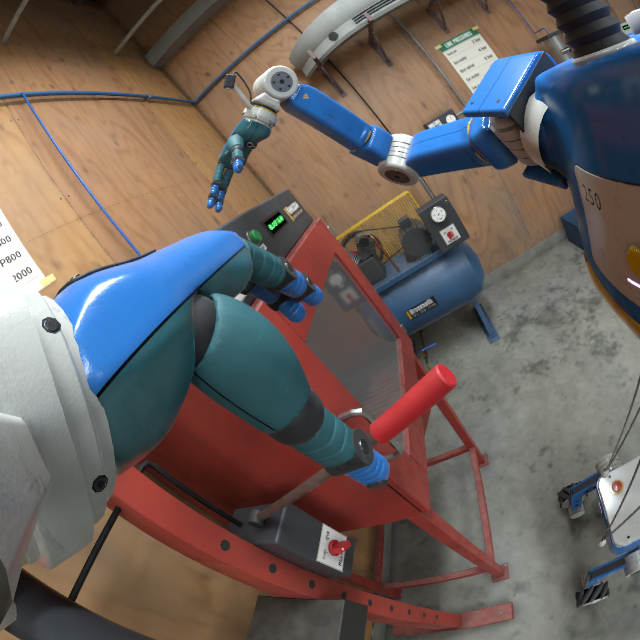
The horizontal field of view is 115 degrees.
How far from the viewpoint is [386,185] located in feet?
6.729

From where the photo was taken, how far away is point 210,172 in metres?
1.621

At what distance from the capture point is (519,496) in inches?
39.85

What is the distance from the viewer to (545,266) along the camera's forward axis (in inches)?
76.66

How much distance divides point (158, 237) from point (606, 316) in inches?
87.28

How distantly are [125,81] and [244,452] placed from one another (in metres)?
2.107

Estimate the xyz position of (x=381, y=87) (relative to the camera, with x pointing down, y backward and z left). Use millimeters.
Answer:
(-1537, -1700, -406)

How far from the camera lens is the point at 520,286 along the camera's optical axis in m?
2.012

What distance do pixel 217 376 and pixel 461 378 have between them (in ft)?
6.461

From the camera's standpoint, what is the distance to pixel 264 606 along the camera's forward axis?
45.0cm

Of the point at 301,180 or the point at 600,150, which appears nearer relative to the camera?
the point at 600,150

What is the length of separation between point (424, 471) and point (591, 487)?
0.690 metres

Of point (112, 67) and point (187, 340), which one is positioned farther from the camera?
point (112, 67)

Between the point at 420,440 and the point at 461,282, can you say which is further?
the point at 461,282

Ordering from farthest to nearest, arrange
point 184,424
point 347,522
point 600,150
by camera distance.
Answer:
1. point 347,522
2. point 184,424
3. point 600,150

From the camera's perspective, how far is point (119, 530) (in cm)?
49.5

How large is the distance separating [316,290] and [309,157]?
2136mm

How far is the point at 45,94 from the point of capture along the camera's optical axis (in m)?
0.719

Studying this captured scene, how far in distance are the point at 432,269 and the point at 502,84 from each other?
1495 mm

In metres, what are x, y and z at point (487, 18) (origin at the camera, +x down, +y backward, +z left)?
(-2.055, -1.261, -1.142)

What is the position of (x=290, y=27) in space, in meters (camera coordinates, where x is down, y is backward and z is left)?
(-1.998, -1.532, 0.202)

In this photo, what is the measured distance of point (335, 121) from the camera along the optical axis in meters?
0.535

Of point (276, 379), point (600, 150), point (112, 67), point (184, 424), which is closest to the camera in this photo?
point (276, 379)
